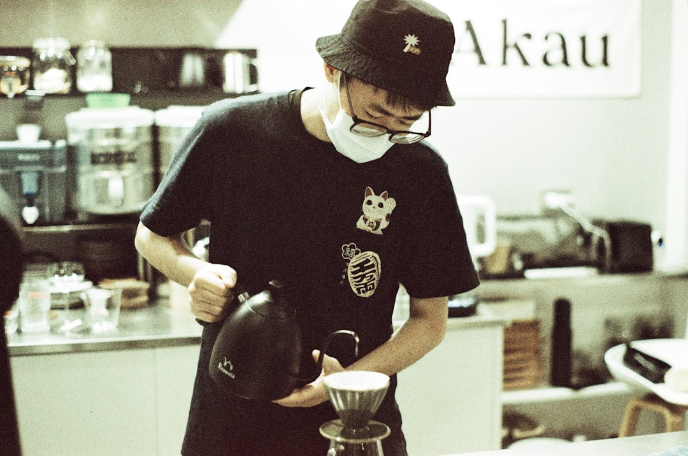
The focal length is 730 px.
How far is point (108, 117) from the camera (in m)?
2.711
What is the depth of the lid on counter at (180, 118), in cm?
275.2
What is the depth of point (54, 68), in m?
2.777
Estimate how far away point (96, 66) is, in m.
2.828
